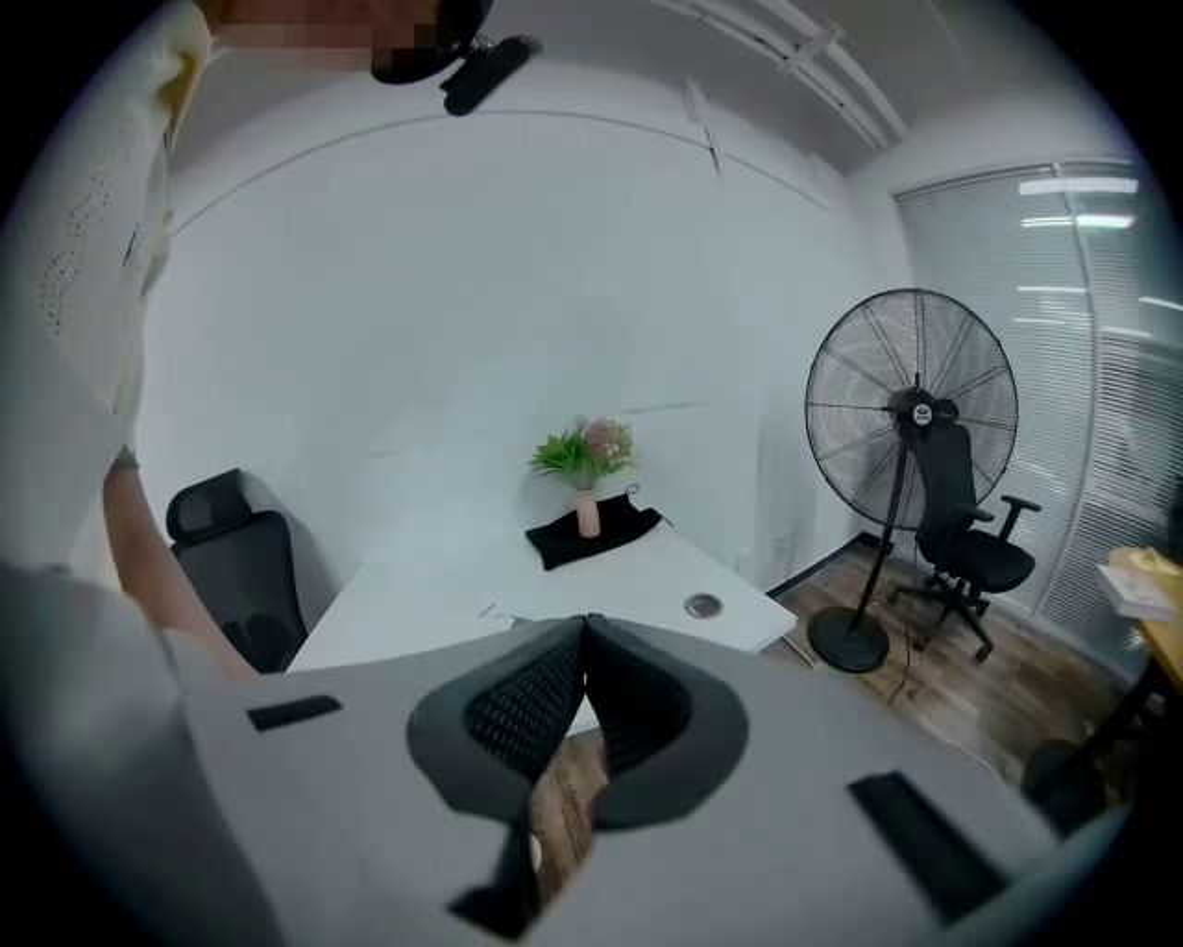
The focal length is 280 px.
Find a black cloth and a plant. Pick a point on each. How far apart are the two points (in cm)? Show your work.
Black cloth: pixel (557, 541), depth ≈ 70.1 cm
Plant: pixel (588, 452), depth ≈ 66.8 cm
Difference in the image plane ≈ 23.7 cm
Depth difference = 70.1 - 66.8 = 3.3 cm
Total distance = √(difference in the image plane² + depth difference²) = √(23.7² + 3.3²) = 23.9 cm
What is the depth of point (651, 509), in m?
0.731
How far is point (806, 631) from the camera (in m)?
1.038
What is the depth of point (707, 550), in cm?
105.0
